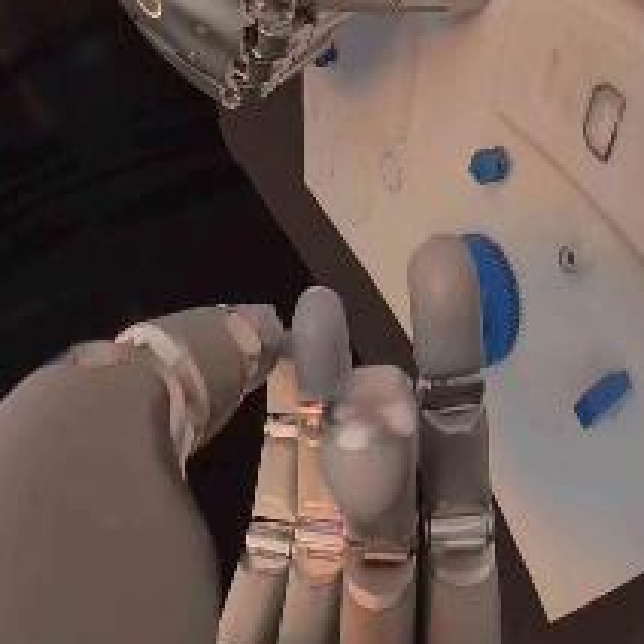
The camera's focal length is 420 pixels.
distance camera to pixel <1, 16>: 734 mm
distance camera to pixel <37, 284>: 975 mm
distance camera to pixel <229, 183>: 1203 mm
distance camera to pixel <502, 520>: 250 mm
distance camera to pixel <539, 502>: 218 mm
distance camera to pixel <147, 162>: 1094 mm
